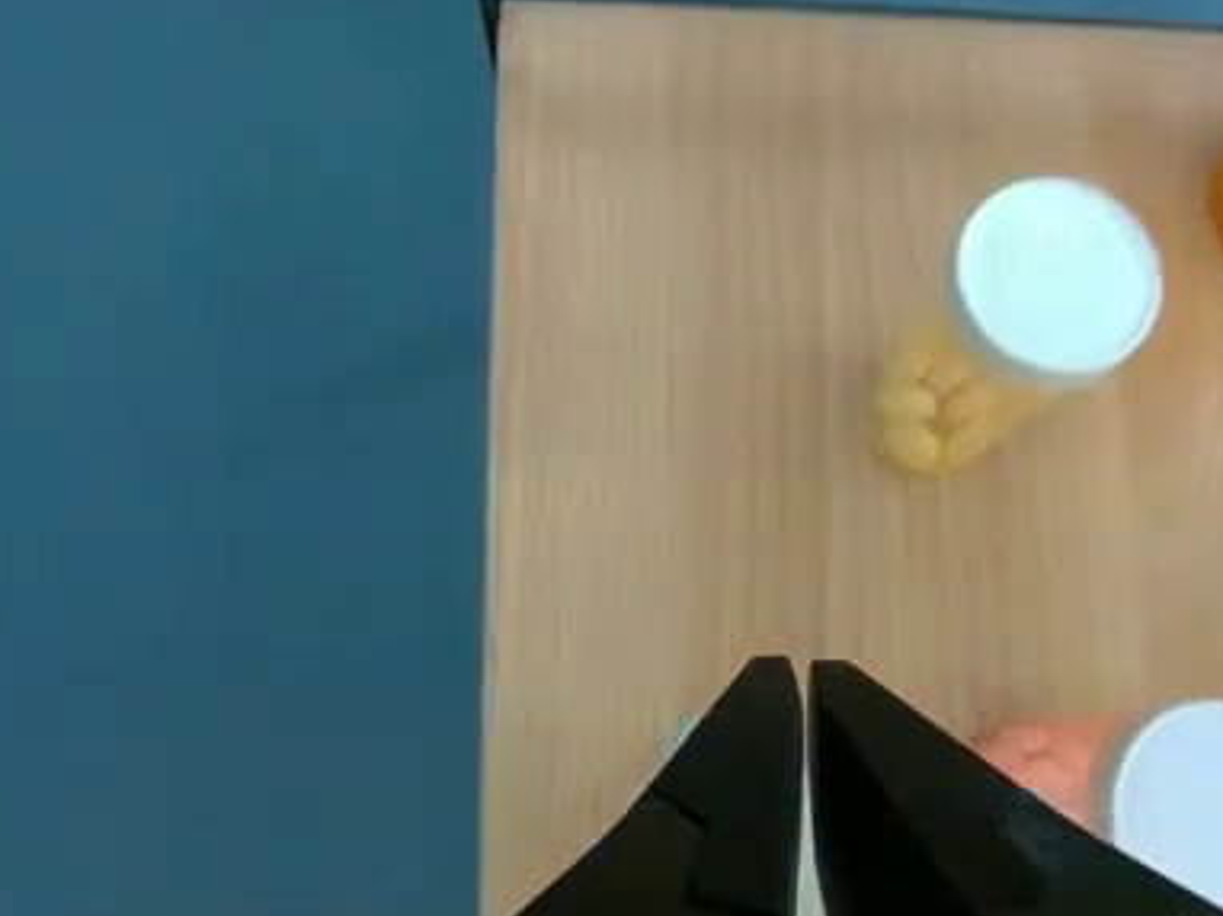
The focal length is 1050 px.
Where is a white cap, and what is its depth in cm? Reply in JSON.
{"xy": [1054, 270], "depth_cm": 13.2}
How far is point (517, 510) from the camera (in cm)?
18.2
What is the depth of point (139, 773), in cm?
30.3
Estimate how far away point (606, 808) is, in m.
0.17
